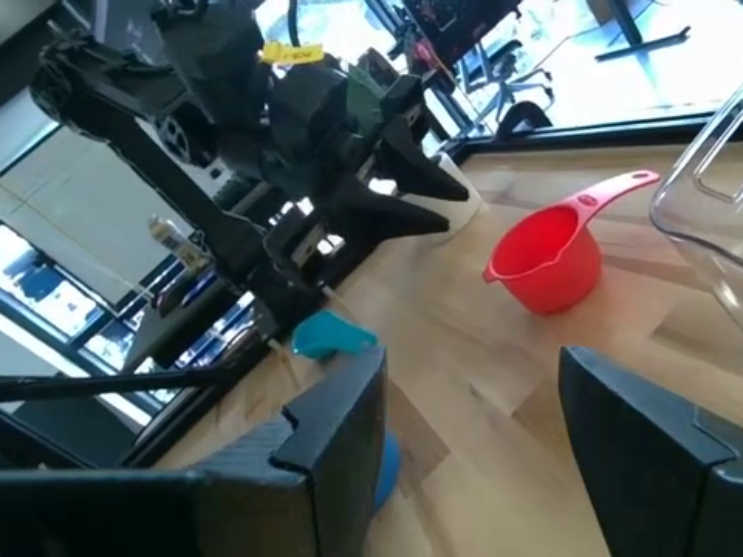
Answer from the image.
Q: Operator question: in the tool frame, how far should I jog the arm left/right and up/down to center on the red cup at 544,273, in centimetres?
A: Right by 6.8 centimetres, then down by 6.3 centimetres.
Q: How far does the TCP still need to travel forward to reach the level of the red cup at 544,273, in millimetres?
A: 234 millimetres.
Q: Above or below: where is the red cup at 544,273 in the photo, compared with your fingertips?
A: Above.
